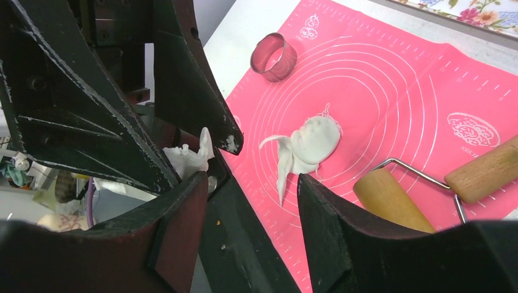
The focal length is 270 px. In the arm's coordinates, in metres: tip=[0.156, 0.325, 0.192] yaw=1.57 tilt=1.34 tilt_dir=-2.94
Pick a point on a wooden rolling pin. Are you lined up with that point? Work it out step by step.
Wooden rolling pin: at (475, 179)
Spot straight below the gripper: (369, 214)
Offset right in the picture: about 0.096 m
Offset up in the picture: about 0.015 m
Picture right, in the arm's axes = (cos(yaw), sin(yaw)) = (cos(1.57), sin(1.57)) = (0.001, 1.000)
Picture up, in the arm's axes = (-sin(yaw), cos(yaw)) = (-1.000, 0.001)
Move = offset right * picture right + offset up * picture up = 0.096 * (0.001, 1.000) + 0.015 * (-1.000, 0.001) = (-0.015, 0.096) m
Target = tip + move = (0.156, 0.325) + (-0.015, 0.096) = (0.141, 0.421) m
Distance to move = sqrt((-0.015)^2 + 0.096^2) = 0.097 m
Lined up (within 0.02 m)? 0.097 >= 0.02, so no
